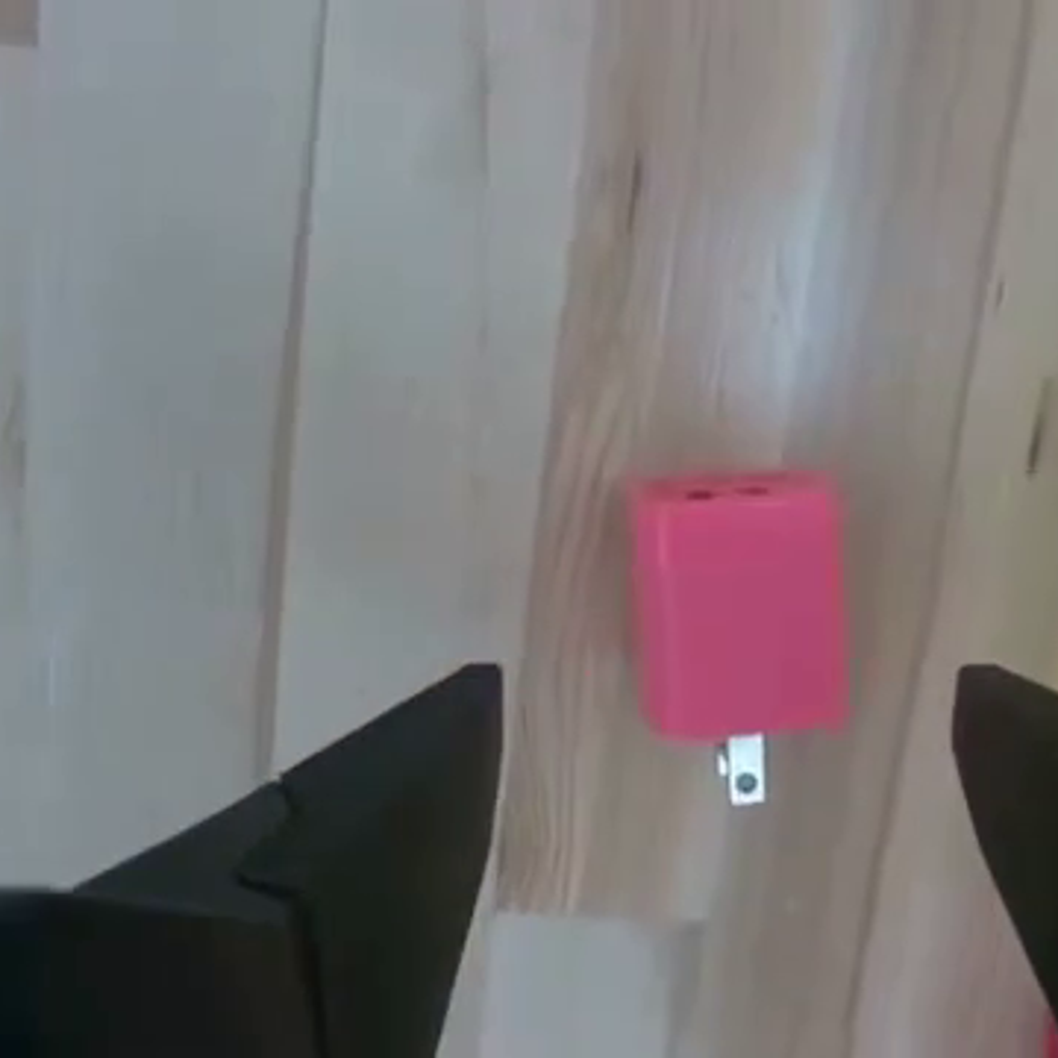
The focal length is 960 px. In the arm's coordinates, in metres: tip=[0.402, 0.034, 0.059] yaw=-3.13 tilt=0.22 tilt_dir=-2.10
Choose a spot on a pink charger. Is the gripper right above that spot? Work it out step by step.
Pink charger: at (742, 606)
Going straight down, the gripper lands at: (682, 613)
Offset right in the picture ≈ 0.010 m
Offset up in the picture ≈ 0.001 m
Picture right, in the arm's axes = (cos(yaw), sin(yaw)) = (cos(-3.13), sin(-3.13)) = (-1.000, -0.012)
Picture up, in the arm's axes = (-sin(yaw), cos(yaw)) = (0.012, -1.000)
Move = offset right * picture right + offset up * picture up = 0.010 * (-1.000, -0.012) + 0.001 * (0.012, -1.000) = (-0.010, -0.001) m
Goal = tip + move = (0.402, 0.034) + (-0.010, -0.001) = (0.392, 0.033) m
Distance to move = sqrt((-0.010)^2 + (-0.001)^2) = 0.010 m
Lined up (within 0.02 m)? 0.010 < 0.02, so yes
